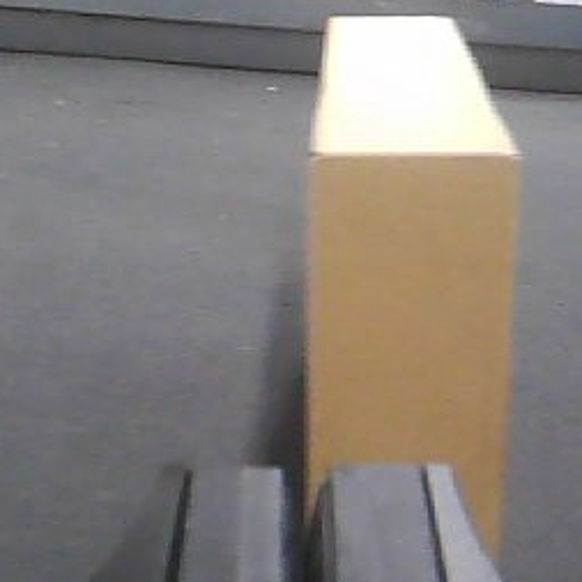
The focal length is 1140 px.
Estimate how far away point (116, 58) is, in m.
1.05
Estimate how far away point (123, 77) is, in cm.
99.7
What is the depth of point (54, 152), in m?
0.78
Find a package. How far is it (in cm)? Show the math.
Pixel: (415, 279)
Edges: (306, 274), (515, 285)
Size in the image = √((515 - 306)² + (285 - 274)²) = 209 px
Real size ≈ 5.4 cm
Distance = focal length × real size / size in the image = 1140 × 5.4 / 209 = 29.5 cm
